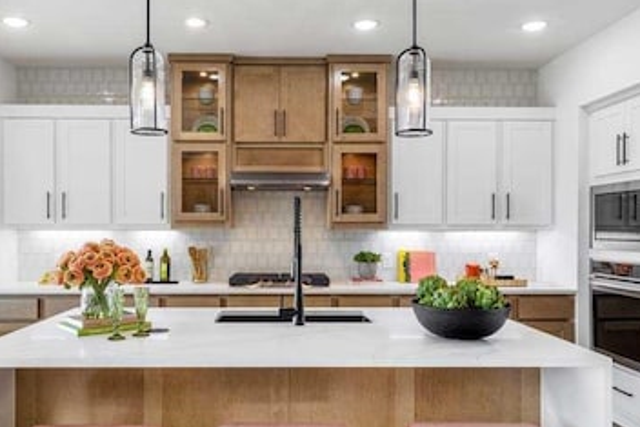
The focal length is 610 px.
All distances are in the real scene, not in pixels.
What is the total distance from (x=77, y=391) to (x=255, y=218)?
2.85 metres

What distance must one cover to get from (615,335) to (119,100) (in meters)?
4.08

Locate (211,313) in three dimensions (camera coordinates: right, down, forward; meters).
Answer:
(-0.51, 0.47, 2.83)

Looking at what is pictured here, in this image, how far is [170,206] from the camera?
474cm

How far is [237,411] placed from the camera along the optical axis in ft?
7.65

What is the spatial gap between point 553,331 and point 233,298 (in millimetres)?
2381

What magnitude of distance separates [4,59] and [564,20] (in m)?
4.12

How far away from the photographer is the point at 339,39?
432cm

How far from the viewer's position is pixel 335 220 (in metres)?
4.79

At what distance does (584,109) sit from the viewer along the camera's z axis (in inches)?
179

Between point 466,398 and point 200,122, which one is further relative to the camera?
point 200,122

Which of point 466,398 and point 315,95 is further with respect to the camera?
point 315,95

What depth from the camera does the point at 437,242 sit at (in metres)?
5.15

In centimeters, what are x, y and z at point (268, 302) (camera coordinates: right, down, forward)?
(-38, 65, 444)

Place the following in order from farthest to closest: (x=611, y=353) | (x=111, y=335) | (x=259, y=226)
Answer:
(x=259, y=226), (x=611, y=353), (x=111, y=335)

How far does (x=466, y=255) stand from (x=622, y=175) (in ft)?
4.75

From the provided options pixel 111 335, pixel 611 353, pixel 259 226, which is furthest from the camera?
pixel 259 226

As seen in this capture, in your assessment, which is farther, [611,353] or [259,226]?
[259,226]

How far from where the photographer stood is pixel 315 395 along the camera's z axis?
2.35m

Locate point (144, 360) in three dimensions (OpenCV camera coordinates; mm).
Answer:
(-556, 465, 1900)

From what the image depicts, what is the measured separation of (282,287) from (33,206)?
205 cm

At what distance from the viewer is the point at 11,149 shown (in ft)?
15.2

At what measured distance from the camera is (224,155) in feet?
15.4
